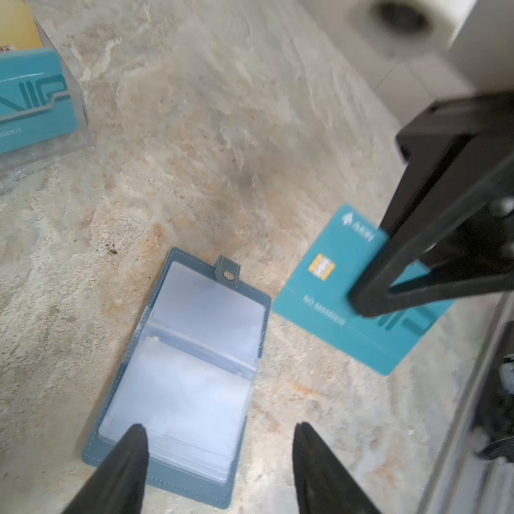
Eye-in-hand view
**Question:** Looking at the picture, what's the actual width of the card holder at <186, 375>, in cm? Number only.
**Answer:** 9.9

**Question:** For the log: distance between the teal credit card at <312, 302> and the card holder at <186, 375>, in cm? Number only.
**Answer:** 11.7

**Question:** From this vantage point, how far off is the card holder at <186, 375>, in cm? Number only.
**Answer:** 21.2

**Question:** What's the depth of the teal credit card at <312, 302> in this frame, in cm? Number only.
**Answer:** 13.6

